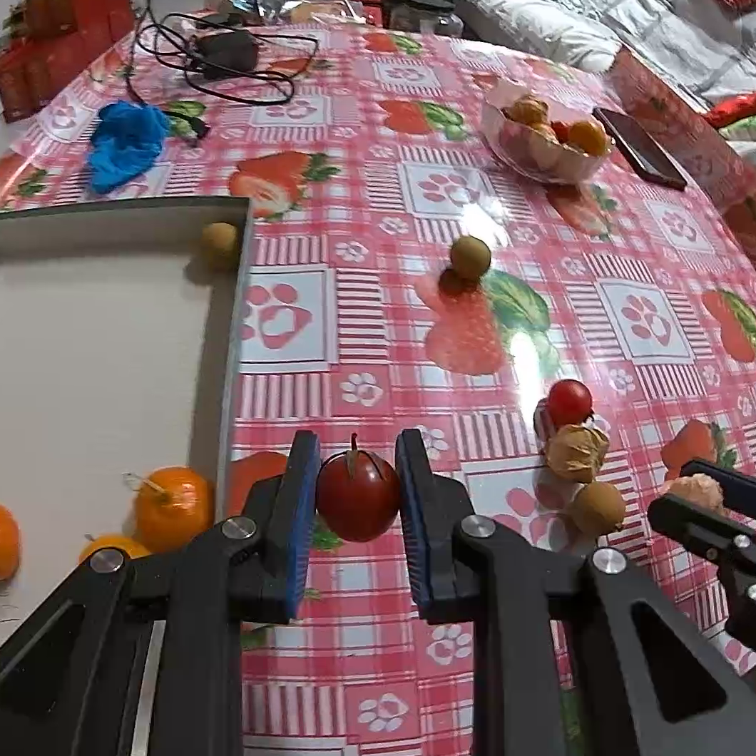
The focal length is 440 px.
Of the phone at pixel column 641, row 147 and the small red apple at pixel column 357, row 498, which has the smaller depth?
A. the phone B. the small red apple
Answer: B
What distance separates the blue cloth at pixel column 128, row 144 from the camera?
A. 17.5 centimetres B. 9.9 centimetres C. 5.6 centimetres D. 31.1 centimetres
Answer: D
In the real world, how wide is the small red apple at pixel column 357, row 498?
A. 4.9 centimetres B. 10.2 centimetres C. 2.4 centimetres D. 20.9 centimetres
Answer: C
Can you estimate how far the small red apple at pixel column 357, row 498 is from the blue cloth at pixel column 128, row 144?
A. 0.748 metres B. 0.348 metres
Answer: B
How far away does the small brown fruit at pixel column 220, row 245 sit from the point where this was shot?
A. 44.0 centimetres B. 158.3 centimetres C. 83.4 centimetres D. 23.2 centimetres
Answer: D
